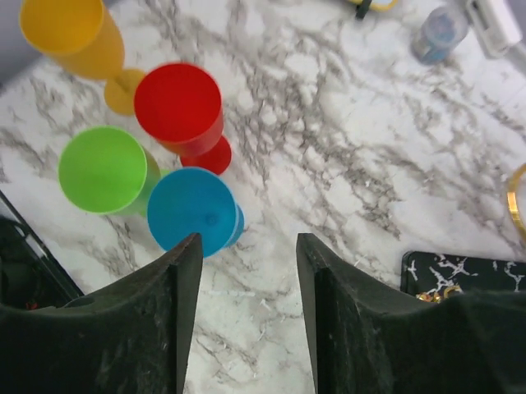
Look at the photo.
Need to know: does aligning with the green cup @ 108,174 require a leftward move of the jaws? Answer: Yep.
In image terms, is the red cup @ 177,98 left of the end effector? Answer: Yep.
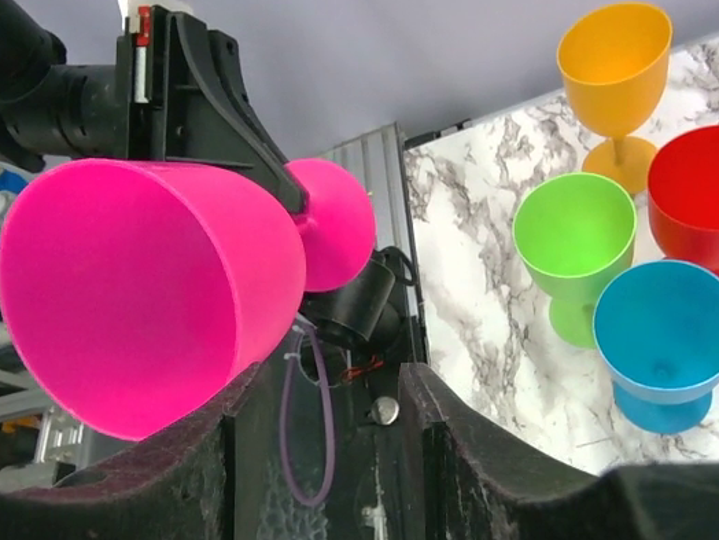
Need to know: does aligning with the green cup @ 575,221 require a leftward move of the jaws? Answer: Nope.
